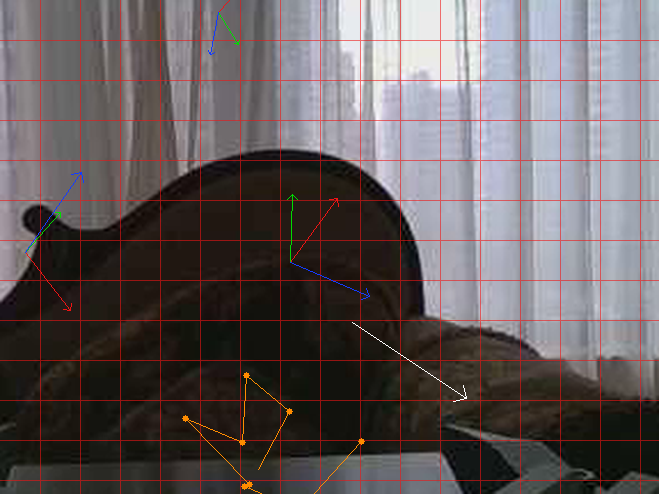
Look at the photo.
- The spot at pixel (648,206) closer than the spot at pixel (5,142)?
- No.
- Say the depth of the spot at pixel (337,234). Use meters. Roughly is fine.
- 1.8 m.
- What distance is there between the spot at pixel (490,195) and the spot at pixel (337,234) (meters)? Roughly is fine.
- 0.9 m.
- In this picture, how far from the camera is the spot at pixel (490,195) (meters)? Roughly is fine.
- 2.6 m.
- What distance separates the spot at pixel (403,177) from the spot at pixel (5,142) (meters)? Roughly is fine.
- 1.1 m.
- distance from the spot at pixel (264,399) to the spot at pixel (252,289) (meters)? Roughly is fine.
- 0.2 m.
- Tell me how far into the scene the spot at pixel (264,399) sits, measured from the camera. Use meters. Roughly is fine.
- 1.5 m.
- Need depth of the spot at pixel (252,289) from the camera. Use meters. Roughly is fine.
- 1.6 m.
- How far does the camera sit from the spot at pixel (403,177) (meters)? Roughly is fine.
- 2.6 m.
